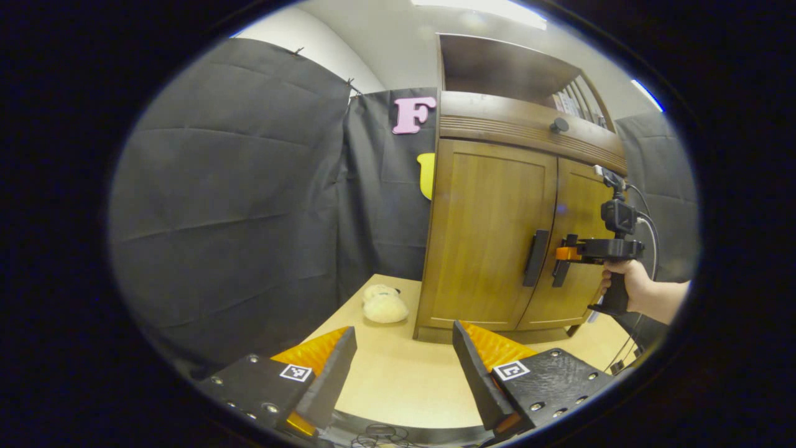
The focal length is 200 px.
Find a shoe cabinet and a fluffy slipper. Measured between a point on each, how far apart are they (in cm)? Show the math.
Shoe cabinet: at (497, 236), depth ≈ 38.5 cm
Fluffy slipper: at (384, 305), depth ≈ 57.0 cm
Difference across the image ≈ 35.8 cm
Depth difference = 57.0 − 38.5 = 18.5 cm
Distance = √(difference across the image² + depth difference²) = √(35.8² + 18.5²) = 40.3 cm
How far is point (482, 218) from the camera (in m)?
0.39
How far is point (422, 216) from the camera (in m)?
1.06
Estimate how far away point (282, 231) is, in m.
0.81
